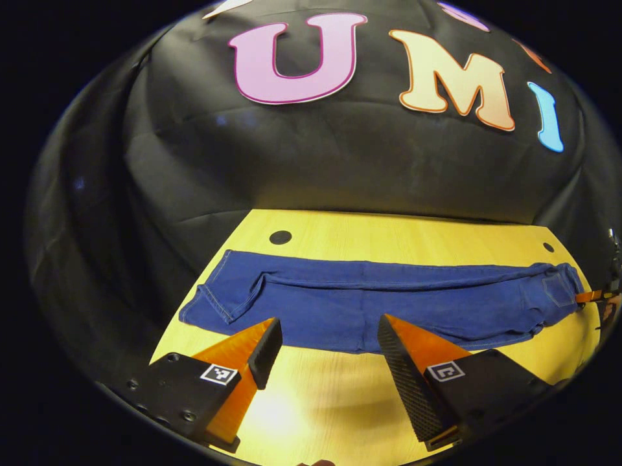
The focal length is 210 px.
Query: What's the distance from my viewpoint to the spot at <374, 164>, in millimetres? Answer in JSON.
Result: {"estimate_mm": 434}
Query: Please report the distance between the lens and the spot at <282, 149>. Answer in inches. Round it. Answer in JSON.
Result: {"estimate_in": 18}
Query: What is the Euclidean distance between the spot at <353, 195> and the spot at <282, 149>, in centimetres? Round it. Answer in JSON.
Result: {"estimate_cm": 22}
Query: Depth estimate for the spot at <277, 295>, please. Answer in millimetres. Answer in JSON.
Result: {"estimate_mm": 344}
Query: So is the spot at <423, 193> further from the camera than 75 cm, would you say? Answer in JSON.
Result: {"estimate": false}
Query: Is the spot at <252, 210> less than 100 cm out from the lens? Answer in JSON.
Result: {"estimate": true}
